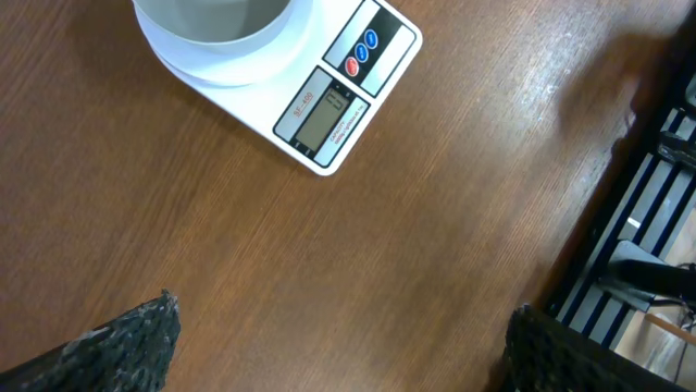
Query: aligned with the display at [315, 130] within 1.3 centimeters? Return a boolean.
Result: false
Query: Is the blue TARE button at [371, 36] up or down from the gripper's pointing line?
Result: up
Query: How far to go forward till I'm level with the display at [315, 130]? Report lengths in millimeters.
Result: 218
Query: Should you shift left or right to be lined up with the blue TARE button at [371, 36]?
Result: right
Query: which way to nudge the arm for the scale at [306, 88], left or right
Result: left
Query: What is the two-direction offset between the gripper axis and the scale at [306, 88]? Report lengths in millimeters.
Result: left 35, up 24
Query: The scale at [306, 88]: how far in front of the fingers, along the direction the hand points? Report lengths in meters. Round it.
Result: 0.23
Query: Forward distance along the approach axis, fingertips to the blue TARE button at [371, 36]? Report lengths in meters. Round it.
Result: 0.26
